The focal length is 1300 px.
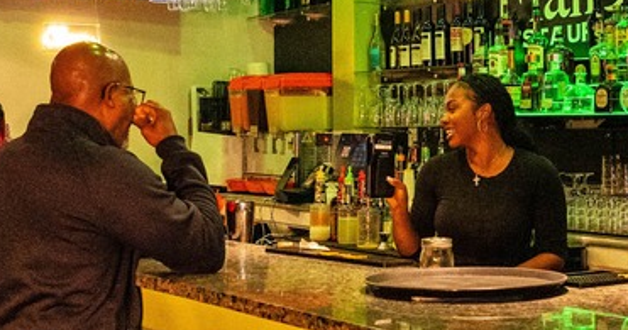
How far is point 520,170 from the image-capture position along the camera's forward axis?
4.17m

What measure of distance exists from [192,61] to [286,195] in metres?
1.62

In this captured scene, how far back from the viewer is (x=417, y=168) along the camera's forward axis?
6.97m

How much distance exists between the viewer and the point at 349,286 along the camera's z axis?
3.28 m

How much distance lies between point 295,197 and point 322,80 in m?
0.74

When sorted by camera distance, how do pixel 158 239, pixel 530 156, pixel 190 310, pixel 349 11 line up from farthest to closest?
pixel 349 11 > pixel 530 156 > pixel 190 310 > pixel 158 239

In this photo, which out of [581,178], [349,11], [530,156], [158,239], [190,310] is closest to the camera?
[158,239]

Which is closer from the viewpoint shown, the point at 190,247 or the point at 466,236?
the point at 190,247

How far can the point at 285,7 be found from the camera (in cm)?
843

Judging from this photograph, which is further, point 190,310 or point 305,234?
point 305,234

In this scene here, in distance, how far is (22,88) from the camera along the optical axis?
8.23 meters

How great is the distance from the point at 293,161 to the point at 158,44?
1501 millimetres

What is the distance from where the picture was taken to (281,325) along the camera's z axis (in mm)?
3040

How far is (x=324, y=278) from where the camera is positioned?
11.4 feet

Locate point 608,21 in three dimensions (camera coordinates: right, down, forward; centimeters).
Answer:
(129, -63, 563)

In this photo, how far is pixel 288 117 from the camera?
7.83 meters

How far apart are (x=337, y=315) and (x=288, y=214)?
464 centimetres

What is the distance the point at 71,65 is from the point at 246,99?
5.13m

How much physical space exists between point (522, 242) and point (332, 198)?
96 cm

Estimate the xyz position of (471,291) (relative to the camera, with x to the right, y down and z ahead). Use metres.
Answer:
(0.35, 0.28, 2.90)

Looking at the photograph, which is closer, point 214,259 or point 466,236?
point 214,259

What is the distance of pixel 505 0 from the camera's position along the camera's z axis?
22.1 ft

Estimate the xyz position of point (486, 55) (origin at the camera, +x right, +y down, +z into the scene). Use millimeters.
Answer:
(851, -543, 6382)
